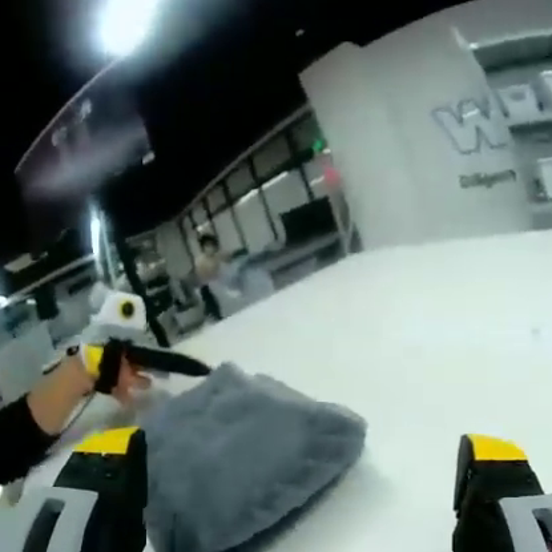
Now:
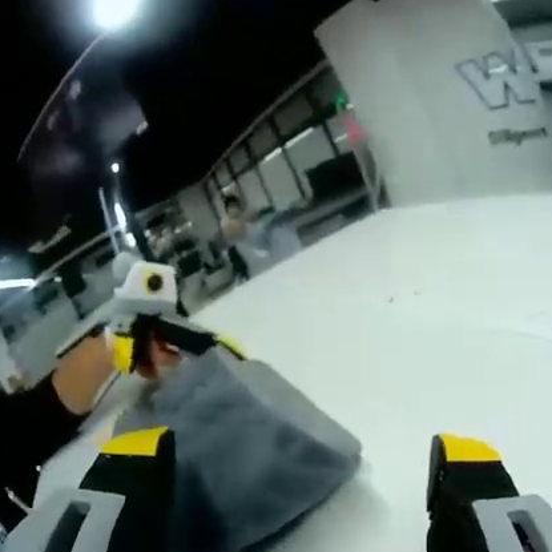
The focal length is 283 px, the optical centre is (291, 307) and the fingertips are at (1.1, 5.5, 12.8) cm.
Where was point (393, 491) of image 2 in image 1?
[397, 473]
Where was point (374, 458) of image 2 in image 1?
[375, 448]
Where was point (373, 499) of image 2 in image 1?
[378, 480]
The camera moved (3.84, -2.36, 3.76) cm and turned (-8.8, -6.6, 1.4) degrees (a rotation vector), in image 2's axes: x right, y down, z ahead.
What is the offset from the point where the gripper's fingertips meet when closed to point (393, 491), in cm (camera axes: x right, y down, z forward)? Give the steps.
In image 1: (397, 473)
Lens distortion: too large to triangulate
Depth by eye ≈ 13.7 cm
Right of the camera ≈ 6.2 cm
Down from the camera ≈ 11.3 cm
Offset = (right, down, depth) - fingertips = (6.2, 11.3, 13.7) - (1.1, 5.5, 12.8) = (5.1, 5.8, 0.9) cm
If I closed now, would that point be between the fingertips? no
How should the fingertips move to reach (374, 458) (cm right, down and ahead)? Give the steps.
In image 1: (375, 448)
Lens distortion: large, but it has little effect on this depth
Without the rotation = (375, 448) rotated by (8.8, 6.6, -1.4) degrees = (408, 399)
Disparity in y = 399 - 458 = -59 px
Pixels from centre = 399 - 307 = 92 px
Depth = (focal length * move down - pixels from centre * move ahead) / disparity = (283 * (-2.36) - 92 * 3.76) / (-59) = (-667.88 - 345.92) / (-59) = -1013.8 / (-59) = 17.2 cm
Right of the camera ≈ 5.8 cm
Down from the camera ≈ 10.7 cm
Offset = (right, down, depth) - fingertips = (5.8, 10.7, 17.2) - (1.1, 5.5, 12.8) = (4.7, 5.2, 4.4) cm
If I closed now, would that point be between the fingertips? no
